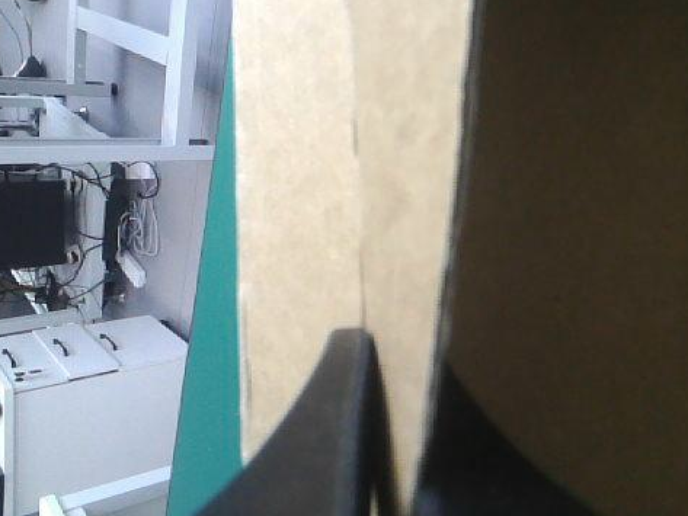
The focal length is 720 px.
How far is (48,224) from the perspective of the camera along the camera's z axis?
3.40 meters

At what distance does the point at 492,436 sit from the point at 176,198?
2910mm

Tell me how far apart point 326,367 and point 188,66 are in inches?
103.61

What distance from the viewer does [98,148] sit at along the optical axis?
7.974 ft

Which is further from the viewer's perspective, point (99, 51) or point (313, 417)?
point (99, 51)

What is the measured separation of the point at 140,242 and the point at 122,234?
20.3 cm

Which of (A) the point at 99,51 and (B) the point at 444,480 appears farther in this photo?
(A) the point at 99,51

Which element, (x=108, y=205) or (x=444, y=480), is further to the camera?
(x=108, y=205)

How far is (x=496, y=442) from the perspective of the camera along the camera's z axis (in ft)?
0.27

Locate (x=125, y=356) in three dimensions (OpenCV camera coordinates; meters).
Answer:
(-0.813, 0.364, 2.794)

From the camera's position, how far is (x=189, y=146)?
261.3cm

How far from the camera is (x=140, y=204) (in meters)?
3.18

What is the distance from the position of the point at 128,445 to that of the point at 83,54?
6.028ft

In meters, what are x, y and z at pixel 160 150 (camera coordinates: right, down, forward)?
(-0.646, -0.382, 2.552)

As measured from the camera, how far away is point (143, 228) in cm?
318.5

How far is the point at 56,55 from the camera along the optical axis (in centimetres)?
382.0

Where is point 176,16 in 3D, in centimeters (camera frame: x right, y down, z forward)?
(-59.6, -86.2, 253.5)

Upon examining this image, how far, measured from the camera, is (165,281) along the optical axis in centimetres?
305.0

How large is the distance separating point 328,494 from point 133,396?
2.82m

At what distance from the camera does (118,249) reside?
3.40 metres

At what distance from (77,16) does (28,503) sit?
2094 mm
